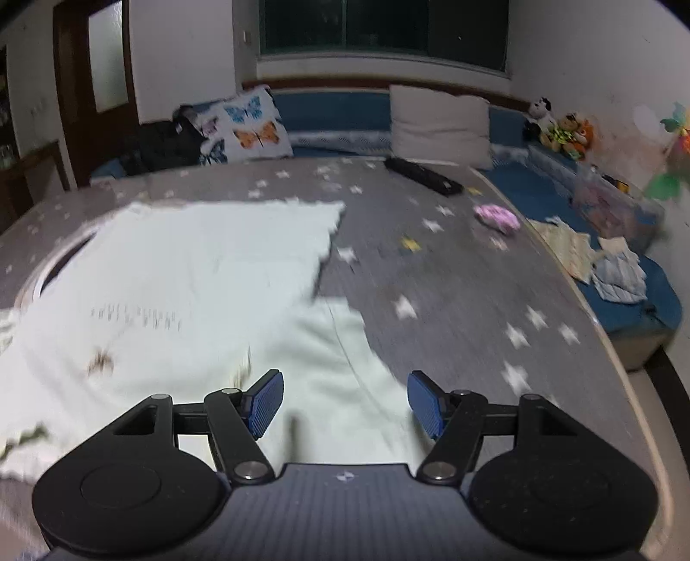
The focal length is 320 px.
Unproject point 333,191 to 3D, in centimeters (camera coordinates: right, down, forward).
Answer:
(-1.7, -15.9, 46.1)

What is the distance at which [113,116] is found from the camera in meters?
1.744

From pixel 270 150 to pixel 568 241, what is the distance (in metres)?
1.426

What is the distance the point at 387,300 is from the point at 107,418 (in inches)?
9.78

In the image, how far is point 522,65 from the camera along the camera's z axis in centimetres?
169.6

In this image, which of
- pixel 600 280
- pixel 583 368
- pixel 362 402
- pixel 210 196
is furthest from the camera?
pixel 600 280

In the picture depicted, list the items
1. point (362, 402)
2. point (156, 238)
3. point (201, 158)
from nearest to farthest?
1. point (362, 402)
2. point (156, 238)
3. point (201, 158)

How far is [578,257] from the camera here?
0.859 metres

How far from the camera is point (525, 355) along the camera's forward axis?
0.750 ft

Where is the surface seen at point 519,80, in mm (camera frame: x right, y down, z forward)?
(1369, -1705, 1806)

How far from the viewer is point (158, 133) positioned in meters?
1.391

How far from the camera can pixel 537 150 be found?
1.505 metres

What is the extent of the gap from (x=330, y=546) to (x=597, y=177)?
154.9cm

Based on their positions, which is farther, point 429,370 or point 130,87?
point 130,87

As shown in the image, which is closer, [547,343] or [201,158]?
[547,343]

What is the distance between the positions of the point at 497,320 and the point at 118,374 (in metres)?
0.322

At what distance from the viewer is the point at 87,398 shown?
0.183m

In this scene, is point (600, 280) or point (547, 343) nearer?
point (547, 343)

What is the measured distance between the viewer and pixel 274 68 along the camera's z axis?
197.3 cm

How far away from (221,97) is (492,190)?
6.298 feet

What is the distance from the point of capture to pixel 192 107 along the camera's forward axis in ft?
5.091

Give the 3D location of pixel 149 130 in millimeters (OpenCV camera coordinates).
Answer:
(-1093, -938, 1373)

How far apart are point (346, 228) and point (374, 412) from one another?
243mm
